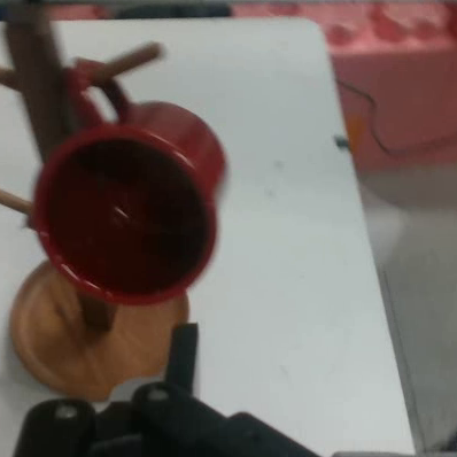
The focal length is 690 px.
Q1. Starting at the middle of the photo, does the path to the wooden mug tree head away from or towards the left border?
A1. towards

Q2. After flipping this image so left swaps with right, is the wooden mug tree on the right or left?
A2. right

